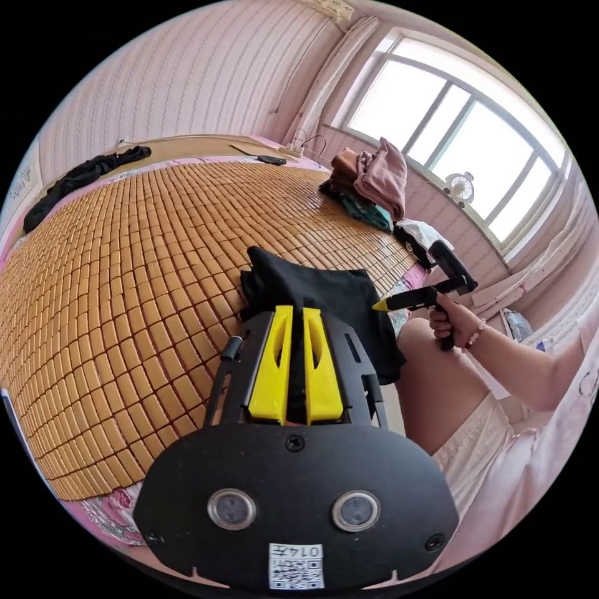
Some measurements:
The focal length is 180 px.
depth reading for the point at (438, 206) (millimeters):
1114
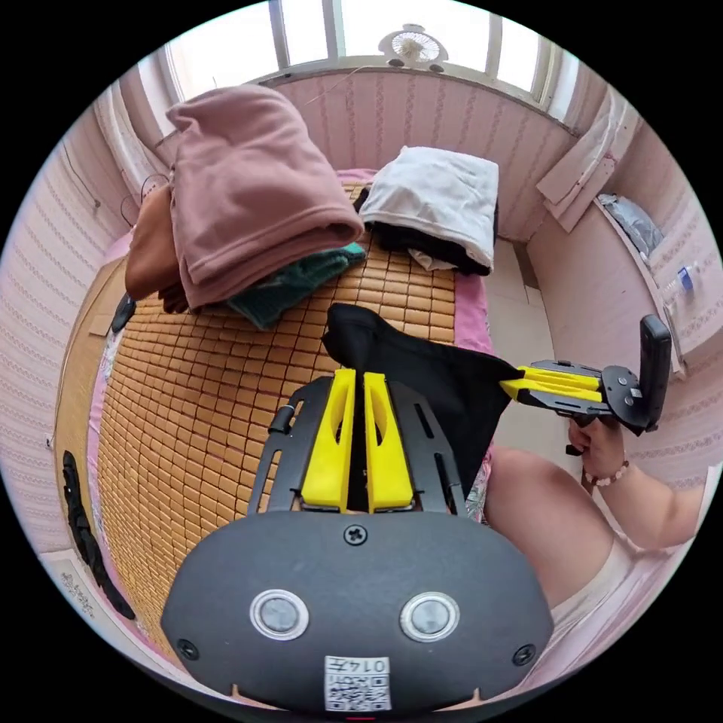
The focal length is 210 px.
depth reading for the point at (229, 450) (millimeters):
279
